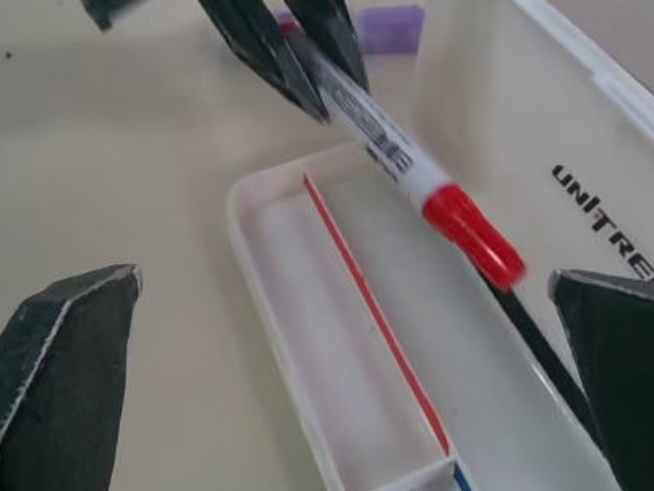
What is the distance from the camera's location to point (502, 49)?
213mm

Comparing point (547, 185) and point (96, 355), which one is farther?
point (547, 185)

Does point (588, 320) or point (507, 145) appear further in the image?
point (507, 145)

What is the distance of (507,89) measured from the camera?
0.218 metres

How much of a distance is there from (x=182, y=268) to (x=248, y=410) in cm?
6.6

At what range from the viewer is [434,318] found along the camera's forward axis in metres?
0.239

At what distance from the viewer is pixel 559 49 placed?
18.9 cm

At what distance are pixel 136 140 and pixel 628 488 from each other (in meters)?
0.262

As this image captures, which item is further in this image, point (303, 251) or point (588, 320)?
point (303, 251)

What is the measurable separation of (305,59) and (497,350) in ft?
0.420

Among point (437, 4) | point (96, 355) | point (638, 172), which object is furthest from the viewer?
point (437, 4)

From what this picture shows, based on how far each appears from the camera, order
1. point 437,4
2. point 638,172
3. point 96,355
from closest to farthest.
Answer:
point 96,355, point 638,172, point 437,4

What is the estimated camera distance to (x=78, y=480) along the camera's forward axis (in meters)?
0.075

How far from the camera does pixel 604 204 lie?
7.67 inches

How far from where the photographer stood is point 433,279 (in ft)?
0.813

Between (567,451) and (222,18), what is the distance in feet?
0.620

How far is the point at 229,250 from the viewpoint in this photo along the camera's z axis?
0.859 feet

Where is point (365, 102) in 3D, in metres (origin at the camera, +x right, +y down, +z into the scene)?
(0.014, -0.053, 0.236)

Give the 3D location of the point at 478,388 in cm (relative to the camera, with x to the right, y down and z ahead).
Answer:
(5.2, 4.9, 22.4)

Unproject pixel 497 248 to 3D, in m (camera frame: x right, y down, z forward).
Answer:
(0.056, 0.001, 0.213)

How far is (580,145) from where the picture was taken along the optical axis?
196mm

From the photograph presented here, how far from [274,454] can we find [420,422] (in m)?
0.049

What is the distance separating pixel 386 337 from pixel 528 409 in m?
0.053
